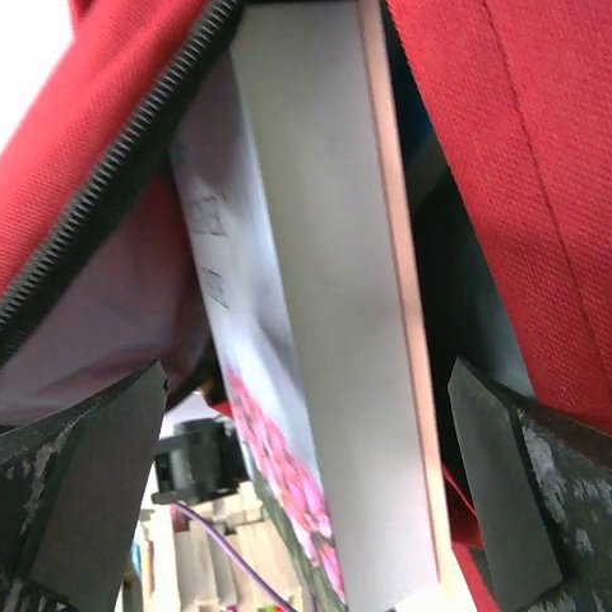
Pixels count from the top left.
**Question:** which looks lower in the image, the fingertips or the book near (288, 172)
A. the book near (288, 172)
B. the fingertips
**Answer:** B.

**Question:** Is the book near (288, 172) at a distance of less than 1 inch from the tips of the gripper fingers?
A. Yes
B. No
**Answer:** B.

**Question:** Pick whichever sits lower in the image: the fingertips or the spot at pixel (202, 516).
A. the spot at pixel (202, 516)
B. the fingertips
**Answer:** A.

